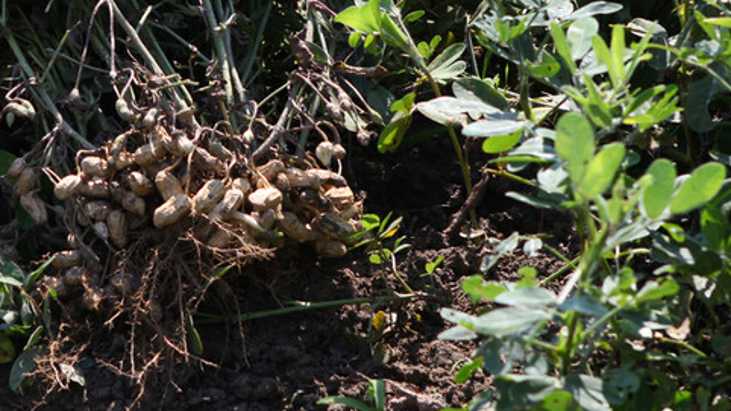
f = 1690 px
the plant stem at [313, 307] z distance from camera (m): 1.32
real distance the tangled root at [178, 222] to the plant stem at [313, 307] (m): 0.12
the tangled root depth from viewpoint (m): 1.30
